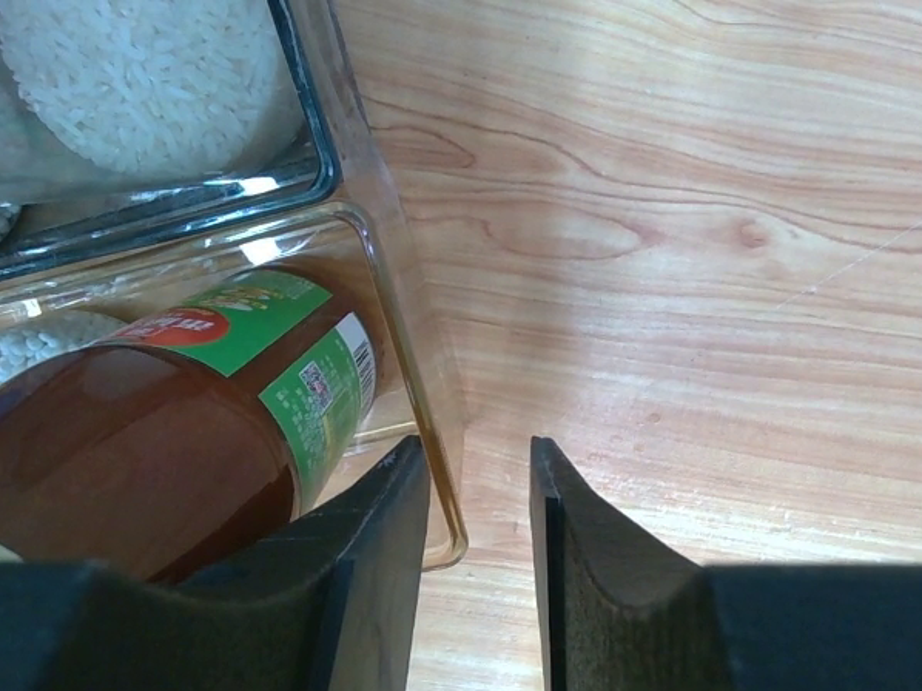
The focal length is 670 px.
For alignment with the brown sauce bottle at pixel (137, 458), would you move the gripper left or right? Use a full sentence.
=> For alignment with the brown sauce bottle at pixel (137, 458), the direction of travel is left.
